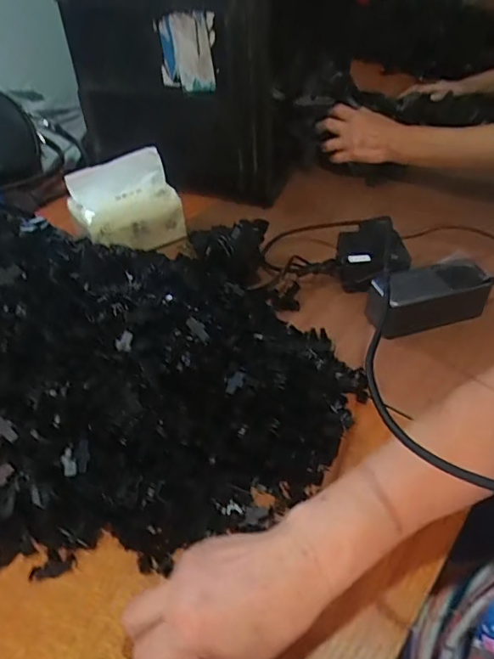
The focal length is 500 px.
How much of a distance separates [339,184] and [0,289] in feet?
2.185

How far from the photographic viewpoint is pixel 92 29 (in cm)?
71.5

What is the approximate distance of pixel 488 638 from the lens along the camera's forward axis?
1.031 ft

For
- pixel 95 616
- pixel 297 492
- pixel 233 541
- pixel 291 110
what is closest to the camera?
pixel 233 541

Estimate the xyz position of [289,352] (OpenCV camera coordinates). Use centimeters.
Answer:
(4.4, 2.3, 51.6)

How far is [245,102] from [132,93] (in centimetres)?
18.0

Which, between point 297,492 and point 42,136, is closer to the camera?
point 297,492

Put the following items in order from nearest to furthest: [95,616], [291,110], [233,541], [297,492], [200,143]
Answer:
[233,541]
[95,616]
[297,492]
[200,143]
[291,110]

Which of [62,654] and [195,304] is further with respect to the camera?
[195,304]

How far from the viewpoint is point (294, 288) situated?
0.624 meters

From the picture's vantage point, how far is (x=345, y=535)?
304 mm

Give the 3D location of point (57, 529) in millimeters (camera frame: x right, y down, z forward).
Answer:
(-150, 158, 394)

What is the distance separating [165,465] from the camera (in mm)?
403

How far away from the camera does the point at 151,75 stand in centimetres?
72.8

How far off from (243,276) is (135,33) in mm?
395

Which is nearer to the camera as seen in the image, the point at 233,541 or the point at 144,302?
the point at 233,541

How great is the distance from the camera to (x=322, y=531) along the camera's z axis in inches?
12.05

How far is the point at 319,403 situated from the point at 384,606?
17.6 cm

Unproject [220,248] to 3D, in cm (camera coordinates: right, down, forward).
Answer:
(-3.2, -9.7, 59.4)

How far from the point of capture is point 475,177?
834 mm

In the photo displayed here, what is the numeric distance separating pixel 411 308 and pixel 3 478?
0.430m

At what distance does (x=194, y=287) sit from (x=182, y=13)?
40.4 cm

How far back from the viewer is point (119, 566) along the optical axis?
38.8 cm
